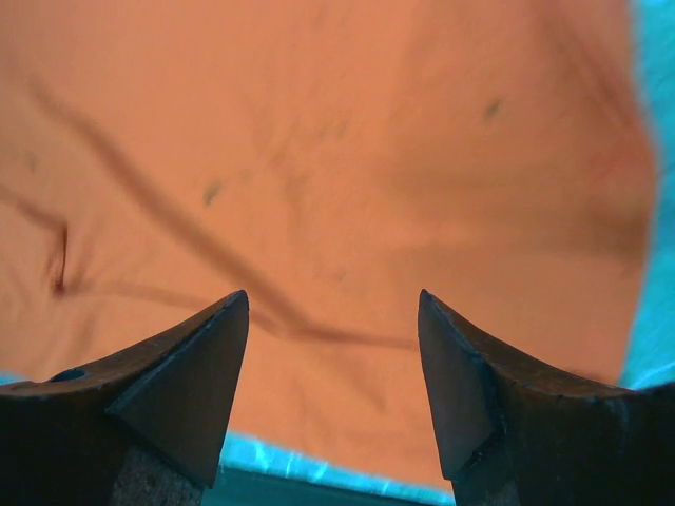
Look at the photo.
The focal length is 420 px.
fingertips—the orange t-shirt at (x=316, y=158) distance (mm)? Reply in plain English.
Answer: About 102 mm from the orange t-shirt at (x=316, y=158).
